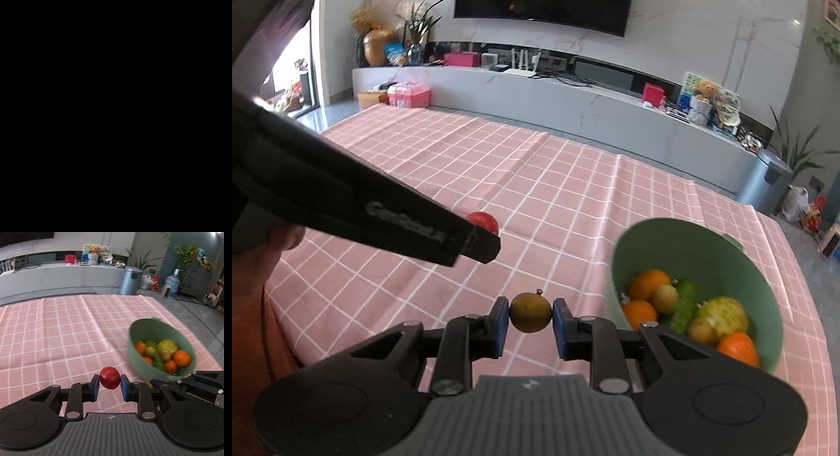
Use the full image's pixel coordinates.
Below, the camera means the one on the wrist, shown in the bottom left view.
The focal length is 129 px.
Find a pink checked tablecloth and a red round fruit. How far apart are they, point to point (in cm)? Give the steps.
Pink checked tablecloth: pixel (42, 339), depth ≈ 32.9 cm
Red round fruit: pixel (110, 377), depth ≈ 14.9 cm
Gap across the image ≈ 20.5 cm
Depth gap = 32.9 - 14.9 = 18.0 cm
Straight-line distance = sqrt(gap across the image^2 + depth gap^2) = sqrt(20.5^2 + 18.0^2) = 27.3 cm
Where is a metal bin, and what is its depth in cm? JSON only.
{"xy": [131, 280], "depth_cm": 145.9}
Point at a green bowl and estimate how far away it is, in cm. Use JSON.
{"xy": [147, 328], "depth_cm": 37.3}
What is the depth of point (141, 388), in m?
0.10
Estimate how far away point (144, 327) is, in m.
0.37
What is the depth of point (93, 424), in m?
0.05
